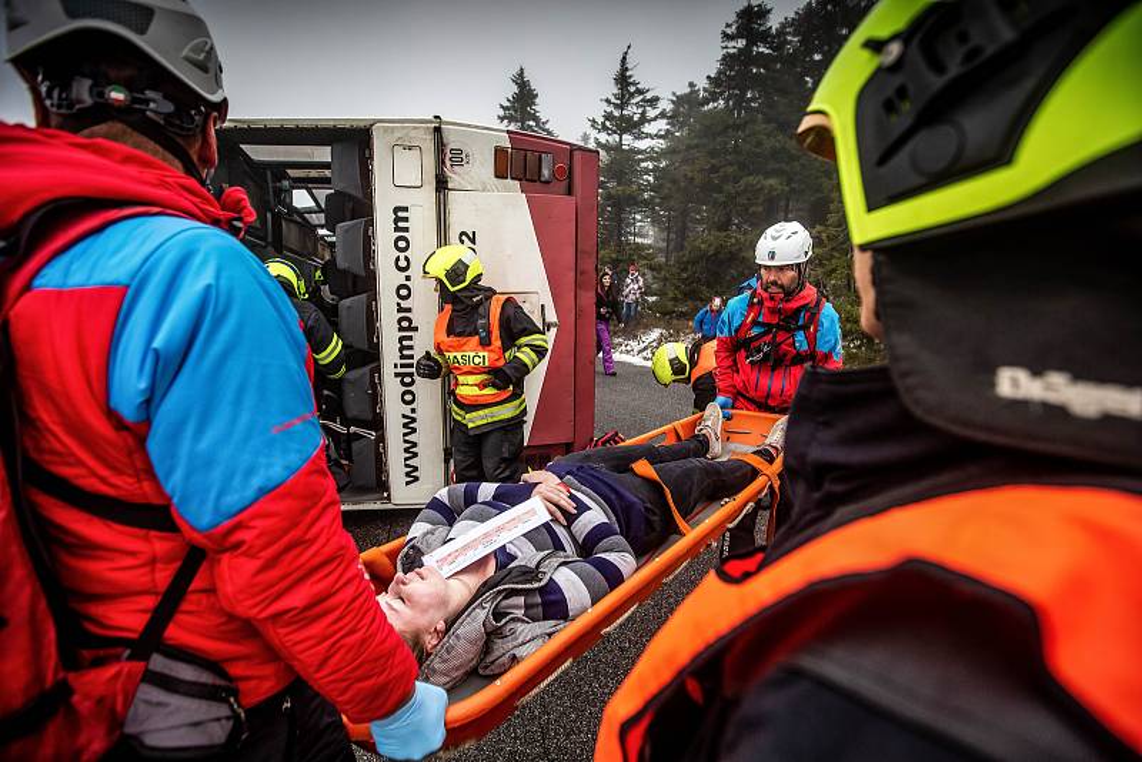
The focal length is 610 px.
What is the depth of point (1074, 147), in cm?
62.7
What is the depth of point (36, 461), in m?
0.91
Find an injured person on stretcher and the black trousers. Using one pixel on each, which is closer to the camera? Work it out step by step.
Injured person on stretcher: pixel (547, 551), depth ≈ 191.9 cm
Black trousers: pixel (673, 474), depth ≈ 236.8 cm
Compare the depths: 191.9 < 236.8
Closer to the camera: injured person on stretcher
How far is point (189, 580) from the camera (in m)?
0.96
